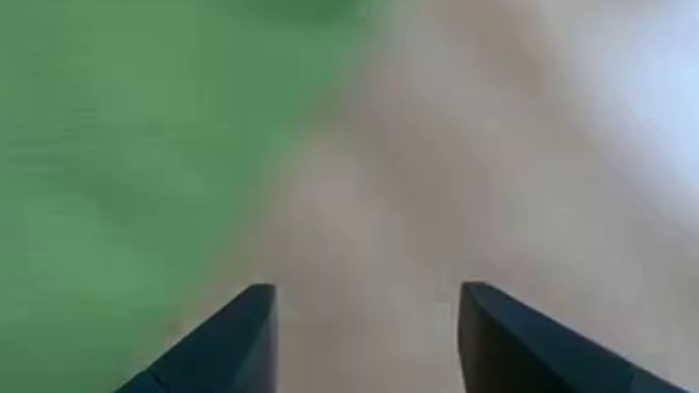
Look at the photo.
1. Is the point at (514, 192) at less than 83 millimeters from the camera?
nope
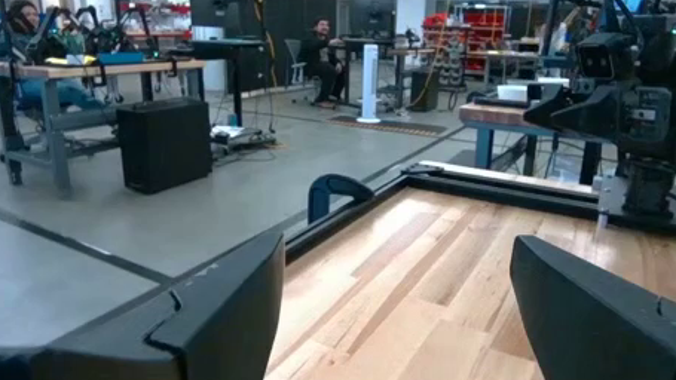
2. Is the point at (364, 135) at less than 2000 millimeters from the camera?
nope
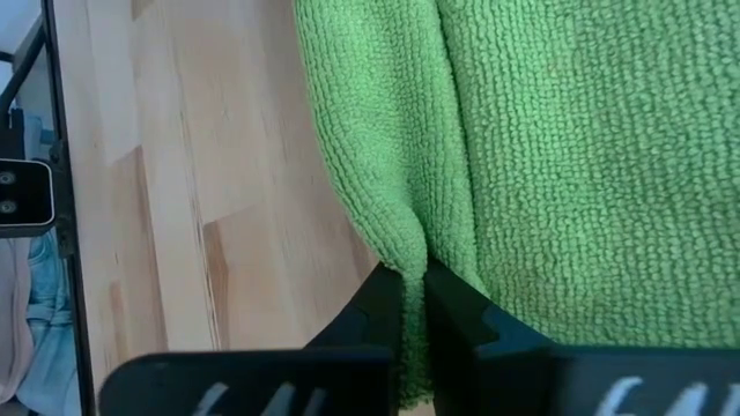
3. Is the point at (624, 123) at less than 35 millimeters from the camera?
nope
